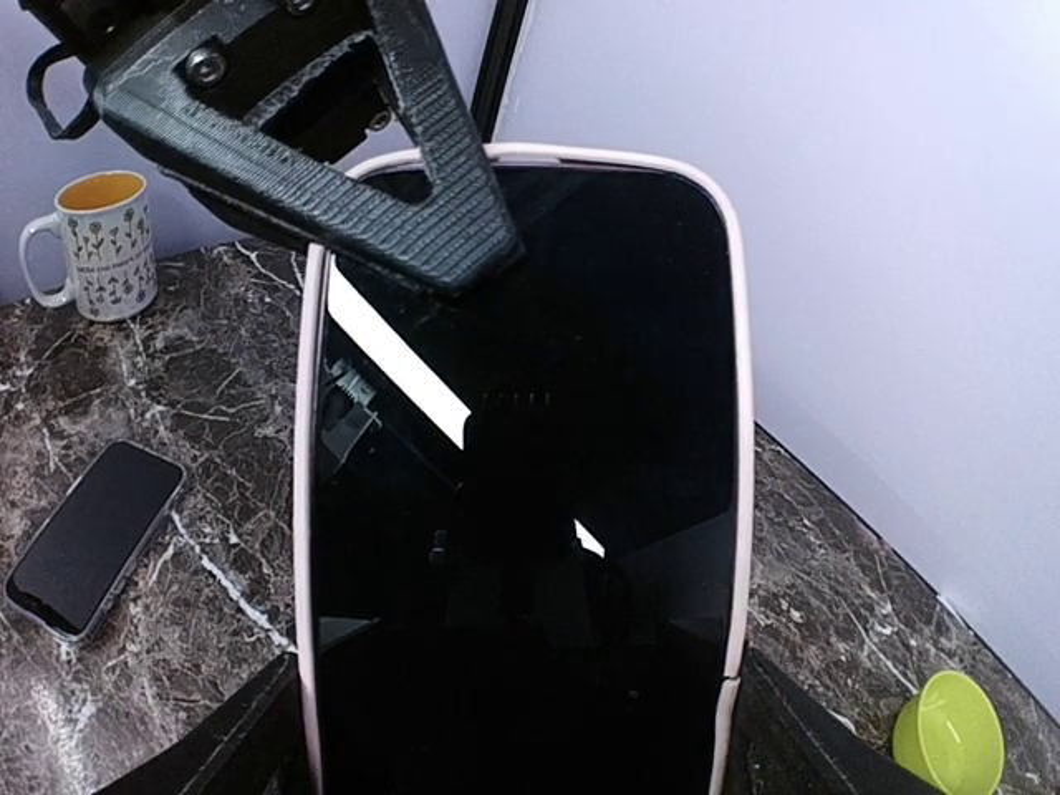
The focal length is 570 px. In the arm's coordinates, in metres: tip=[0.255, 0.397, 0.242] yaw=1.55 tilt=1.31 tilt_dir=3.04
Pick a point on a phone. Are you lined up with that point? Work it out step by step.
Phone: pixel (72, 572)
Going straight down, the gripper lands at: (516, 686)
Error right in the picture: about -0.222 m
Error up in the picture: about 0.093 m
Picture right, in the arm's axes = (cos(yaw), sin(yaw)) = (cos(1.55), sin(1.55)) = (0.021, 1.000)
Picture up, in the arm's axes = (-sin(yaw), cos(yaw)) = (-1.000, 0.021)
Move = error right * picture right + error up * picture up = -0.222 * (0.021, 1.000) + 0.093 * (-1.000, 0.021) = (-0.098, -0.220) m
New position = tip + move = (0.255, 0.397) + (-0.098, -0.220) = (0.157, 0.177) m
Length of the move = sqrt((-0.098)^2 + (-0.220)^2) = 0.241 m
Lined up (within 0.02 m)? 0.241 >= 0.02, so no
